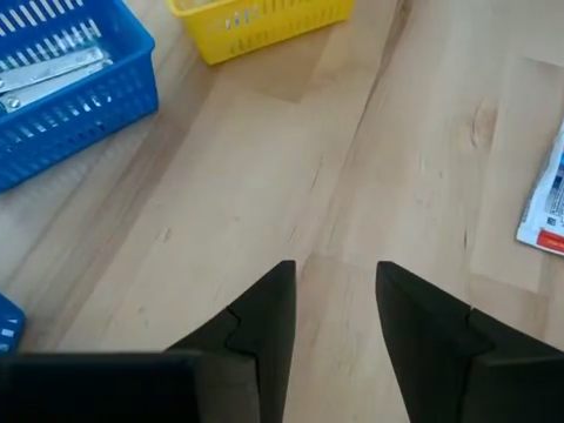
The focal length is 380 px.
Q1. Please tell me the depth of point column 435, row 26 as seen from the camera. I need it in cm.
A1. 30.8 centimetres

Q2. Straight-line distance, point column 196, row 96 to point column 430, row 155 in cm?
A2. 17.4 centimetres

Q3. Point column 53, row 51 and point column 377, row 353: which of them is farther from the lens?
A3. Point column 53, row 51

Q4. Of point column 147, row 89 and point column 200, row 68, which one is farther from the camera?
A4. Point column 200, row 68

Q5. How far is point column 147, row 89 to point column 435, row 26 in cm?
A5. 23.3 centimetres

Q6. Less than 18 centimetres from the camera: is that where point column 430, row 155 is? Return a boolean.
A6. False

Q7. I want to know how far point column 196, row 96 is from the camera. I need it in cm.
A7. 28.6 centimetres

